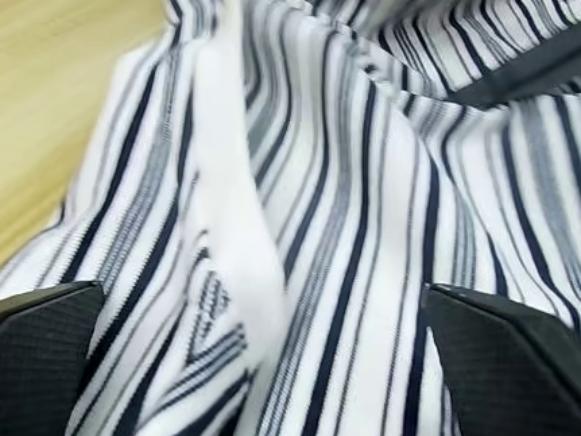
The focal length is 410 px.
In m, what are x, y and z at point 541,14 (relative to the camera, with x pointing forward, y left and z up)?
(0.220, -0.122, 0.098)

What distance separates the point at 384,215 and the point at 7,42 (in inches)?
6.91

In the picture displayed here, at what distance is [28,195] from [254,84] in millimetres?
87

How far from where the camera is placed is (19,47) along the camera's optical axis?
0.179m

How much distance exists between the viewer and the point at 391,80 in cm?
18.2

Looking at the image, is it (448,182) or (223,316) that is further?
(448,182)

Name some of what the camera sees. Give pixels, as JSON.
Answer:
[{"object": "white band", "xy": [237, 226]}]

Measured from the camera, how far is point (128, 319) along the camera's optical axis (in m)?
0.098

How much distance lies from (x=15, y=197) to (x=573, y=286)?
17.2 centimetres

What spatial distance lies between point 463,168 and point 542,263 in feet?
0.139

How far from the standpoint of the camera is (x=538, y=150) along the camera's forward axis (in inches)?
6.19

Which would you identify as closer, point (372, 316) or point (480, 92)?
point (372, 316)

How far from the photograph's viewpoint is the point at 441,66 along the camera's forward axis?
0.649 ft

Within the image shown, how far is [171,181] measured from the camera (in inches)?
4.98

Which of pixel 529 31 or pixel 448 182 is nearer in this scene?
pixel 448 182

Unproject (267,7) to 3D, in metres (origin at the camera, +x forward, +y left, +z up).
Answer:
(0.182, 0.010, 0.086)

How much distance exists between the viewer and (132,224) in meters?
0.117

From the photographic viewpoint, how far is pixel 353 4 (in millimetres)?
213
